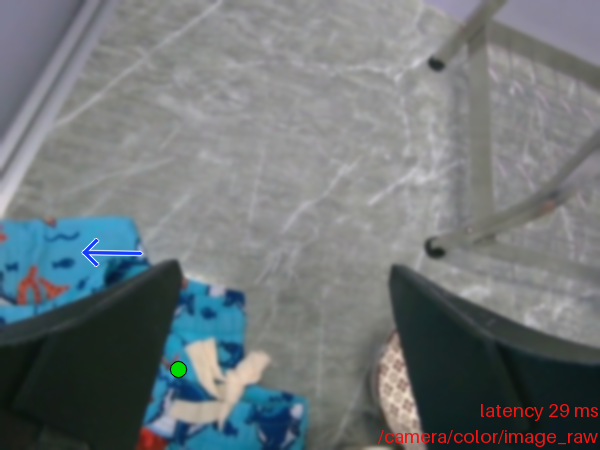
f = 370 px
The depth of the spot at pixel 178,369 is 0.279 meters.
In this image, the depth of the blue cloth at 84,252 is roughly 0.292 meters.
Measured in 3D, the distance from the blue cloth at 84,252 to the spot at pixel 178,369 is 0.120 meters.
